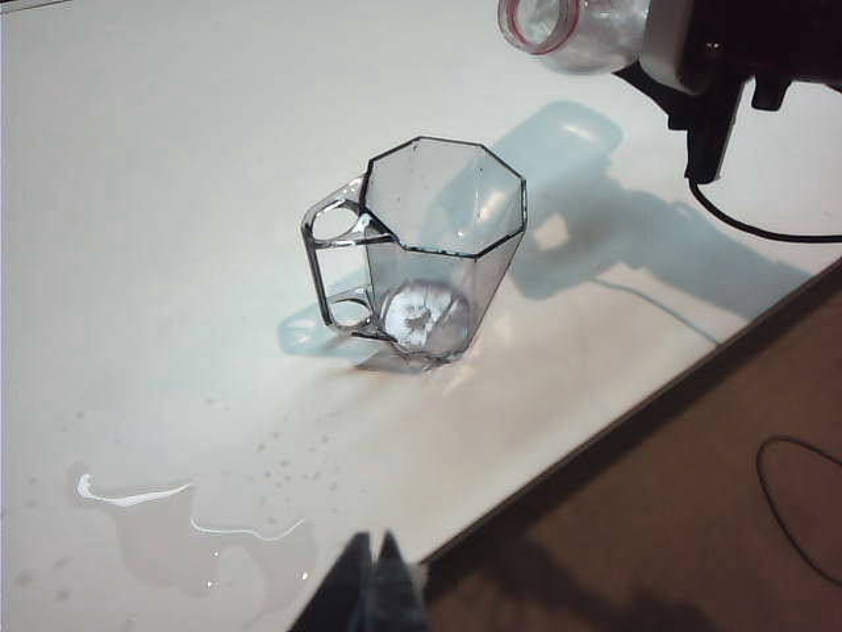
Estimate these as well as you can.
the mug at <437, 204> est. width - 9.4 centimetres
